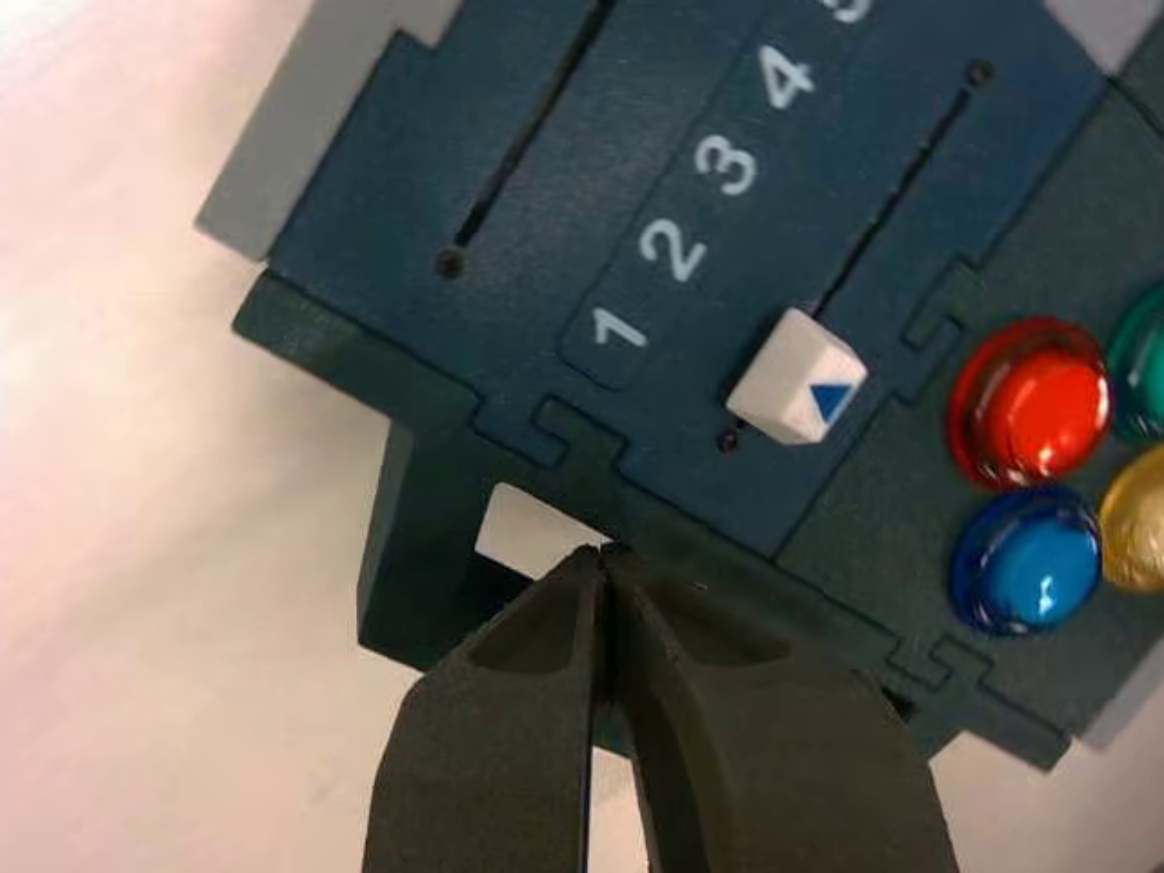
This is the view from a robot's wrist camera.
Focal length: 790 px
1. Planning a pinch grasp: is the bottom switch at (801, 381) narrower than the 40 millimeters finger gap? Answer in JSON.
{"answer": true}
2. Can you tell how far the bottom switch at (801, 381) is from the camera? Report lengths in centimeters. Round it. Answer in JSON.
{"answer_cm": 12}
